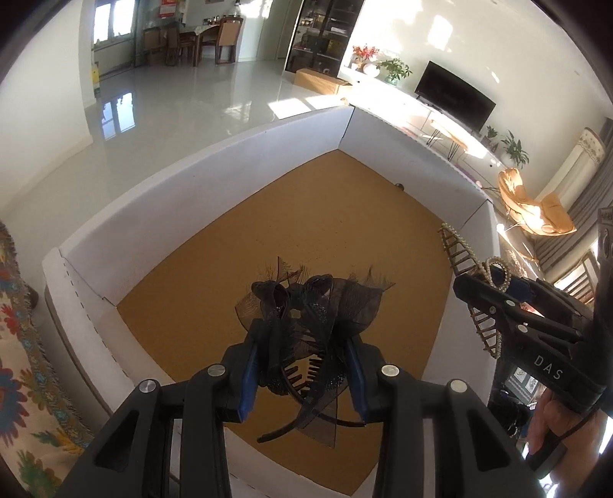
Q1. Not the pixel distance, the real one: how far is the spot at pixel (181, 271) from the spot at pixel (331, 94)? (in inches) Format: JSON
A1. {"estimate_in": 109.6}

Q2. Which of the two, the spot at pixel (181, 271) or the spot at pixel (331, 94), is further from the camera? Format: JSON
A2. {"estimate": "spot at pixel (331, 94)"}

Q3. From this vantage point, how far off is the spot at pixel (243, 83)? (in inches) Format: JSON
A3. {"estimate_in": 83.2}

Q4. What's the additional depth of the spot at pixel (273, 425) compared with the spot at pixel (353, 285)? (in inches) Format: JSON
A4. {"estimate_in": 1.9}

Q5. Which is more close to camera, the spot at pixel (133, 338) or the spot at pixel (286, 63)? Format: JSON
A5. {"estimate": "spot at pixel (133, 338)"}

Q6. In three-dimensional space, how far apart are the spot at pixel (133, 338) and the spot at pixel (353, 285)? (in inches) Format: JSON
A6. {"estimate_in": 7.9}

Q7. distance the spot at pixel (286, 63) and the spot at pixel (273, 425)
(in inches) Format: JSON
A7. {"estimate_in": 145.6}

